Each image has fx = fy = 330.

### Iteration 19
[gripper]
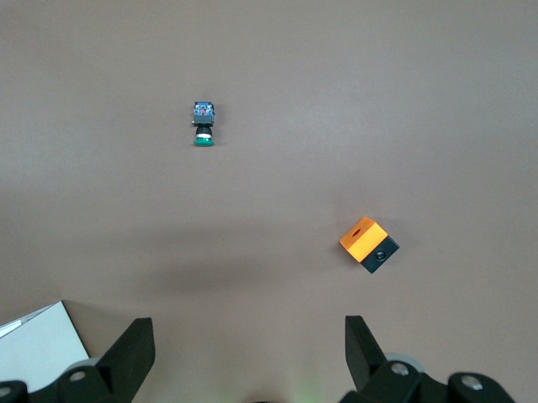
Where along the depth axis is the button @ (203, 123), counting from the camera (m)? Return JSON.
{"estimate_m": 0.60}
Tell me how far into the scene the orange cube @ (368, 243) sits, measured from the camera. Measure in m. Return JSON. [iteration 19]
{"estimate_m": 0.58}
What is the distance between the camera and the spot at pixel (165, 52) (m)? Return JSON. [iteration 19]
{"estimate_m": 0.62}

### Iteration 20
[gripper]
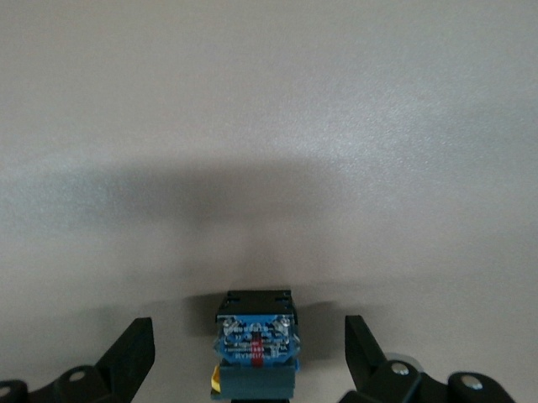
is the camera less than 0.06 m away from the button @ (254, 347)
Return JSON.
{"estimate": false}
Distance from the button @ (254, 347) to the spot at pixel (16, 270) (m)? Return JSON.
{"estimate_m": 0.13}
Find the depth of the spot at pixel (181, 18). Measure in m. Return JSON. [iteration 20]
{"estimate_m": 0.15}

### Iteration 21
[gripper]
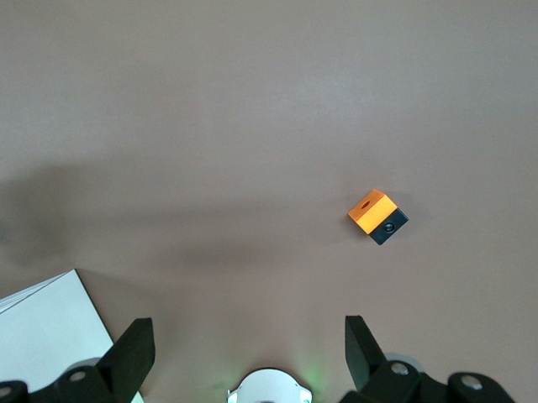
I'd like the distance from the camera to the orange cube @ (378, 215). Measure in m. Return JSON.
{"estimate_m": 0.58}
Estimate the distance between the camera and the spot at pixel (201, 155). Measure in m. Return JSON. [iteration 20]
{"estimate_m": 0.16}

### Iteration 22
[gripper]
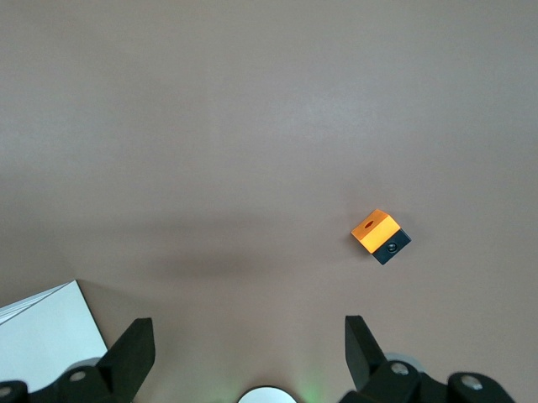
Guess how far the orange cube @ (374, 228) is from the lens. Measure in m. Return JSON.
{"estimate_m": 0.59}
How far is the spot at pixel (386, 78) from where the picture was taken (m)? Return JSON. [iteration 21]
{"estimate_m": 0.61}
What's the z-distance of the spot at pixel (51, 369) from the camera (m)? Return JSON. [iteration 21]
{"estimate_m": 0.54}
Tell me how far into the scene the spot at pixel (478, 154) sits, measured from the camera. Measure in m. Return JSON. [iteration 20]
{"estimate_m": 0.15}
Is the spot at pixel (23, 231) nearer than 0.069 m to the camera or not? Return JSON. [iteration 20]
{"estimate": false}
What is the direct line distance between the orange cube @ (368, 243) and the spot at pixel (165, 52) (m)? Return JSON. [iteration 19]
{"estimate_m": 0.52}
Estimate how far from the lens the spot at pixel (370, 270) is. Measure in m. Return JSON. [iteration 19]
{"estimate_m": 0.58}
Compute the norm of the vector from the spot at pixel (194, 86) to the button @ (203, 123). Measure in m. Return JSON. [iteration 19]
{"estimate_m": 0.08}
